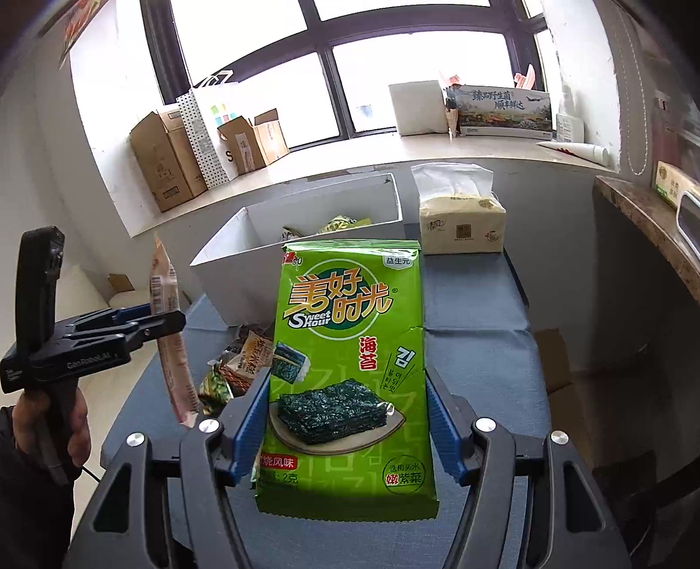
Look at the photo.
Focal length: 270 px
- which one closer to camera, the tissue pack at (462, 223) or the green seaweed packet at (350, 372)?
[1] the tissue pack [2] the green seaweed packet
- 2
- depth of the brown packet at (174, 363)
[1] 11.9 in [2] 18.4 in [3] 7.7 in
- 3
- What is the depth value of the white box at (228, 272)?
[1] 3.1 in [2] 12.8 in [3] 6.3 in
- 2
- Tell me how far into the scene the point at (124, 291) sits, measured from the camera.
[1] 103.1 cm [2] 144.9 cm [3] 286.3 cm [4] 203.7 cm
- 1
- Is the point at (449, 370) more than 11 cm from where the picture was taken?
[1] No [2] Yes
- 2
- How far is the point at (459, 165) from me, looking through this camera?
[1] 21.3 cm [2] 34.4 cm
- 2
